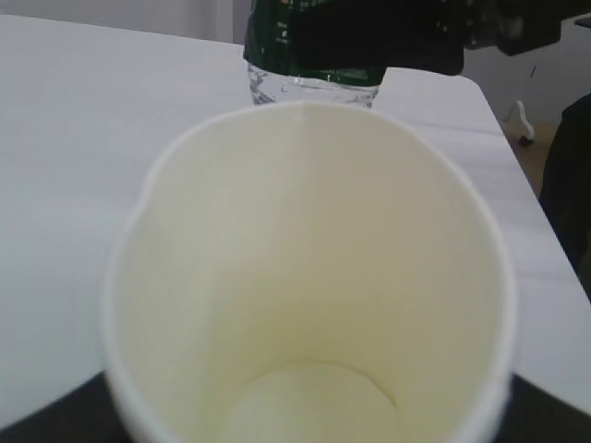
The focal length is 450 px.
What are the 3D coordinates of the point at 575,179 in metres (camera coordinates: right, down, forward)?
(0.549, -0.053, 0.899)

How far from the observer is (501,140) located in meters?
0.378

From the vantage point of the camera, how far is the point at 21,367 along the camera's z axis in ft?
0.587

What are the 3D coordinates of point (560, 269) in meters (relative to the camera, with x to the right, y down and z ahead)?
(0.148, 0.036, 0.257)

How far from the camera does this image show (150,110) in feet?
1.200

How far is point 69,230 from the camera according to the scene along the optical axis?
24.5 cm

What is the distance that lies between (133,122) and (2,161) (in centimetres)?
9.3

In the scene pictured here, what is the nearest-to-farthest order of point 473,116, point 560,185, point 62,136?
point 62,136 < point 473,116 < point 560,185

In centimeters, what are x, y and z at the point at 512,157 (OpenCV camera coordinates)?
(16.9, -3.8, 35.7)

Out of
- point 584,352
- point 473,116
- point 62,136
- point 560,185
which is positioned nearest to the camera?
point 584,352

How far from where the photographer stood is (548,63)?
5.697ft

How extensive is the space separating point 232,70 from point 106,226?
0.246m

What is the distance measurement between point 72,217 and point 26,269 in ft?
0.139

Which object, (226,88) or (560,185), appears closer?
(226,88)

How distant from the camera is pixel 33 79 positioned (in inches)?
15.12

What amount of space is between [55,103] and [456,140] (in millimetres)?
319

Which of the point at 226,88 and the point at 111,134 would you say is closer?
the point at 111,134

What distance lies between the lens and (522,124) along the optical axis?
1.883 m

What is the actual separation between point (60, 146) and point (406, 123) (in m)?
0.269

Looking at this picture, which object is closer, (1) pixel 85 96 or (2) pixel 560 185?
(1) pixel 85 96

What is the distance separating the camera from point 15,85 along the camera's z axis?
373mm

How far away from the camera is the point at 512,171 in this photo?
340mm

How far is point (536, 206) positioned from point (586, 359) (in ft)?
0.400
